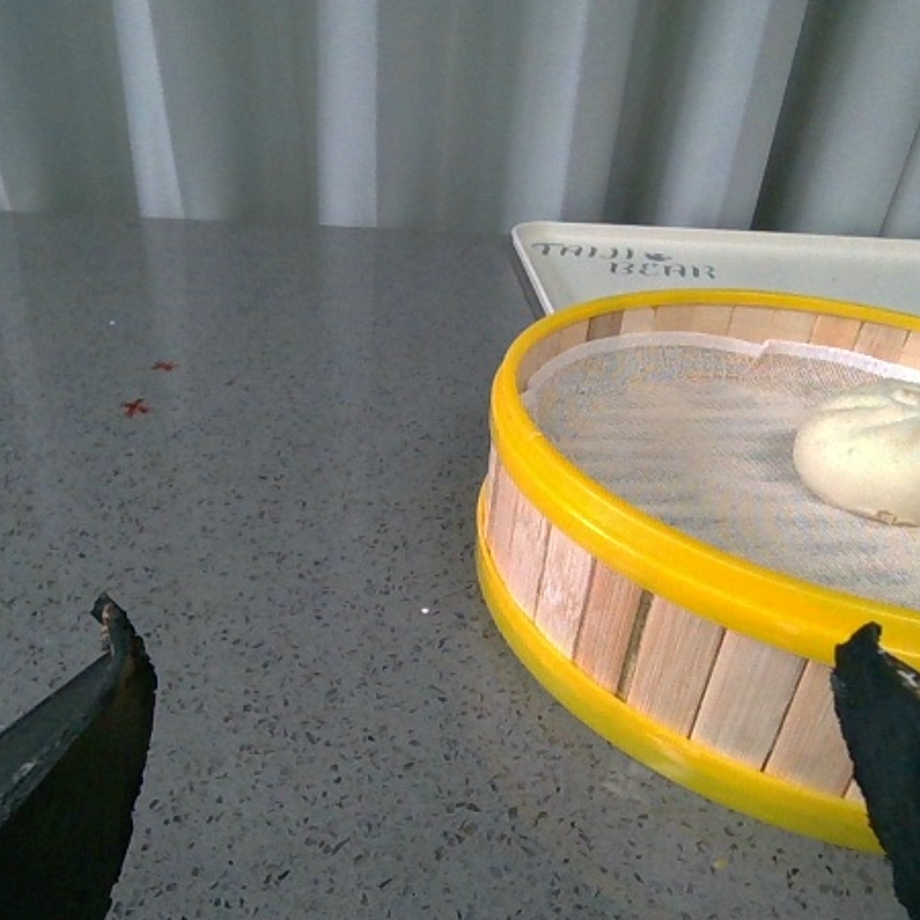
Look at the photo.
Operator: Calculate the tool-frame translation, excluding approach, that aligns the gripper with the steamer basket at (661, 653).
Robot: 5.1cm to the right, 6.1cm down
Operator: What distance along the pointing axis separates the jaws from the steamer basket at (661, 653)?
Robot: roughly 7.4cm
